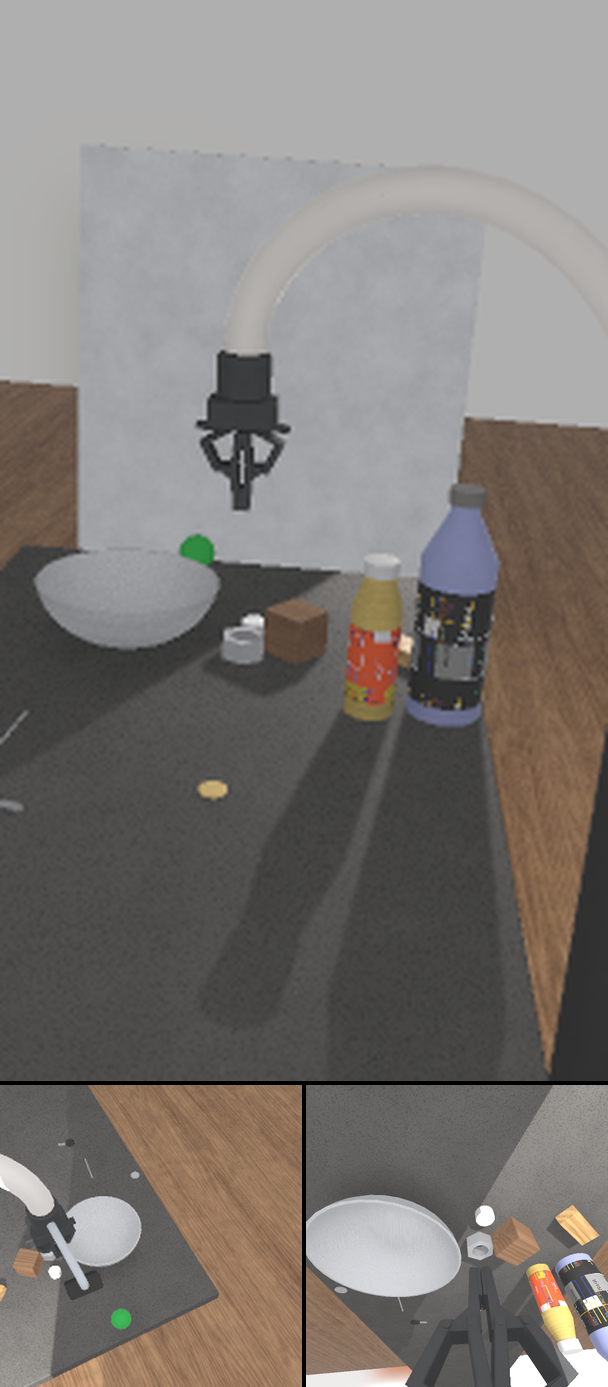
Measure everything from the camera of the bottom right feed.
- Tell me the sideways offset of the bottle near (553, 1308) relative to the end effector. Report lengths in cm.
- right 12.6 cm
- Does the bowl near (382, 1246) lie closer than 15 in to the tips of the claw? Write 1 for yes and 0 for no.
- 1
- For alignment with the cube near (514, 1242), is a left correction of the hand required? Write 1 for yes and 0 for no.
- 0
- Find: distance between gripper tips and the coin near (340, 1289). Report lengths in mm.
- 336 mm
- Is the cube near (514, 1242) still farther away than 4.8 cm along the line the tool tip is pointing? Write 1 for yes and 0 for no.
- 1
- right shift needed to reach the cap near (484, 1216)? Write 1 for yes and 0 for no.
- 1
